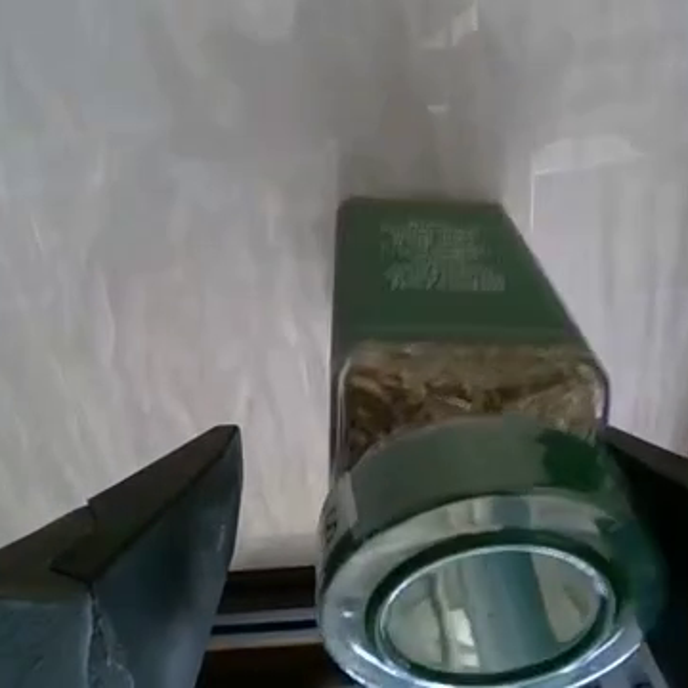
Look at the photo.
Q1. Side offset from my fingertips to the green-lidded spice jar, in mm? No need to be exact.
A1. right by 5

